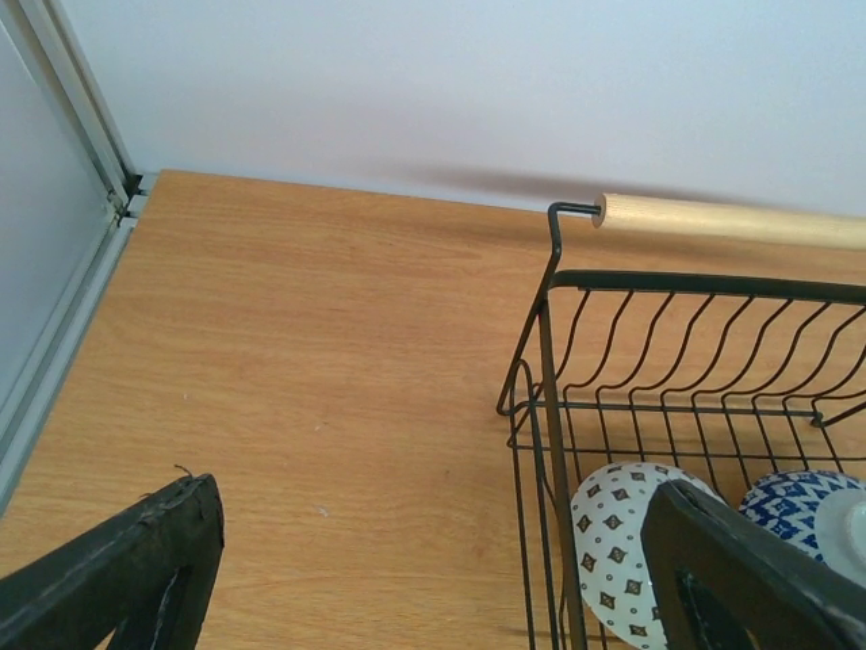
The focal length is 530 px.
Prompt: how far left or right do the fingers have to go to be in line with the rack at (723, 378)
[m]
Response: right by 0.250

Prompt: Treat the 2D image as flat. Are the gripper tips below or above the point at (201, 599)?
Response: above

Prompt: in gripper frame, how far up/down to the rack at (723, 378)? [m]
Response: down by 0.173

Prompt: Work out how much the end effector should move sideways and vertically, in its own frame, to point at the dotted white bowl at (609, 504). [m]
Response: right by 0.107, down by 0.170

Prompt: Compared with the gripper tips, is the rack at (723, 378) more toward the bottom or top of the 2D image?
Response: top

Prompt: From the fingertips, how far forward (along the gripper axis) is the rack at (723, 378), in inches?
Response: 12.7

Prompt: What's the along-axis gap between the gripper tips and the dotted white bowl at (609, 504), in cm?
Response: 17.2

